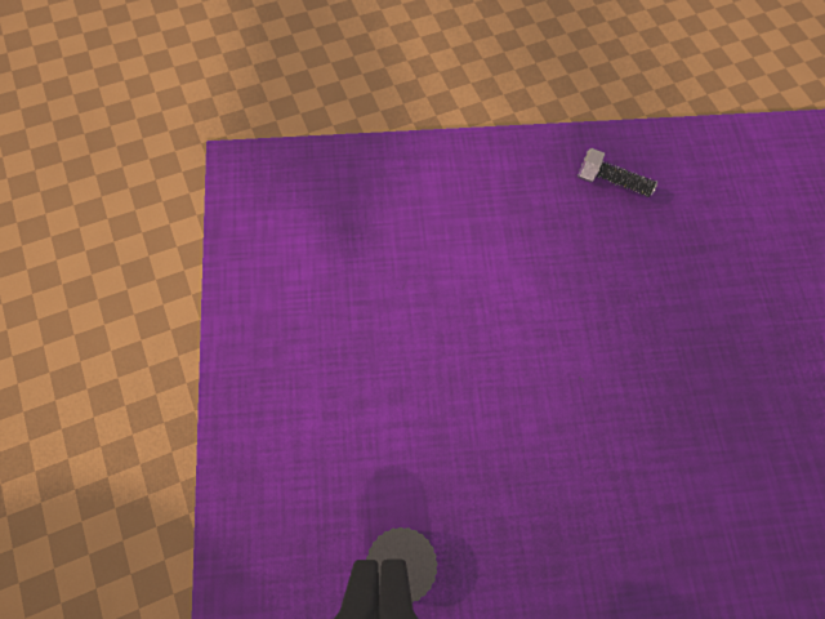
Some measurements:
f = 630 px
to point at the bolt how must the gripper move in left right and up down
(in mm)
117 millimeters to the right and 106 millimeters up
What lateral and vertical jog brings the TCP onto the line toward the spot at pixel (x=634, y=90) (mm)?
142 millimeters to the right and 153 millimeters up
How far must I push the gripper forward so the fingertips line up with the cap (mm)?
about 67 millimeters
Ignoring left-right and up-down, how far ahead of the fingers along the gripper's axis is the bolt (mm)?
about 187 millimeters
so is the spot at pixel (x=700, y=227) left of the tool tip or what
no
